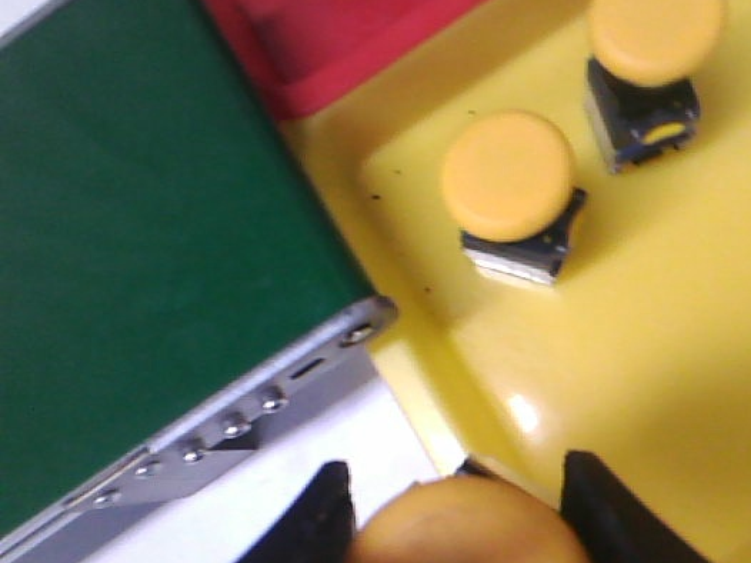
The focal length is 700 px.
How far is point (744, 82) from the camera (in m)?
0.27
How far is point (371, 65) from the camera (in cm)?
25.6
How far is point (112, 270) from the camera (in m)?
0.22
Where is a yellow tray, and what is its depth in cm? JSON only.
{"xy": [718, 343], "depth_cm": 25.1}
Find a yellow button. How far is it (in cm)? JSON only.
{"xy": [508, 166], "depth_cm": 19.4}
